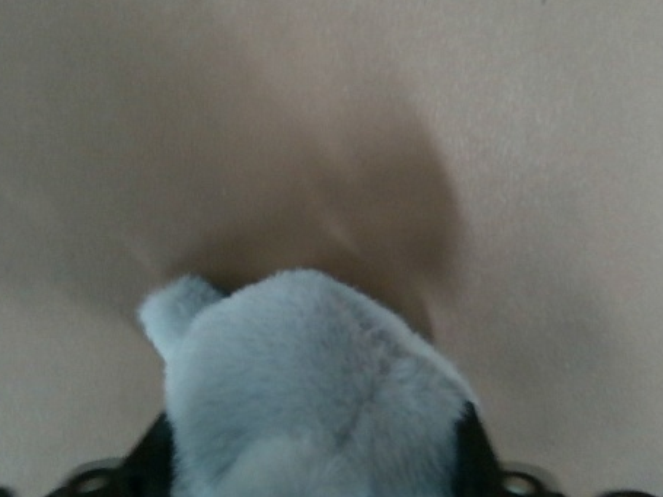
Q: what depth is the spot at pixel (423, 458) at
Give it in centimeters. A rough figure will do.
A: ~13 centimetres
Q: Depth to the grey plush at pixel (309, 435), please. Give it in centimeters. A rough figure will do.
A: ~12 centimetres
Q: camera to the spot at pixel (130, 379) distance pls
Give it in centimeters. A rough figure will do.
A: ~18 centimetres
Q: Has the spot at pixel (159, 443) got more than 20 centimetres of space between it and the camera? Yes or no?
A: no
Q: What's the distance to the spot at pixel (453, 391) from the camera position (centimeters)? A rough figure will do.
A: ~14 centimetres
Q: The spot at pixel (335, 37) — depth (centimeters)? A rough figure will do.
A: ~13 centimetres
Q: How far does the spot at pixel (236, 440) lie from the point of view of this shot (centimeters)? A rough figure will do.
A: ~12 centimetres
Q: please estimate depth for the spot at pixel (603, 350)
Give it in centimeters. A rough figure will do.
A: ~18 centimetres
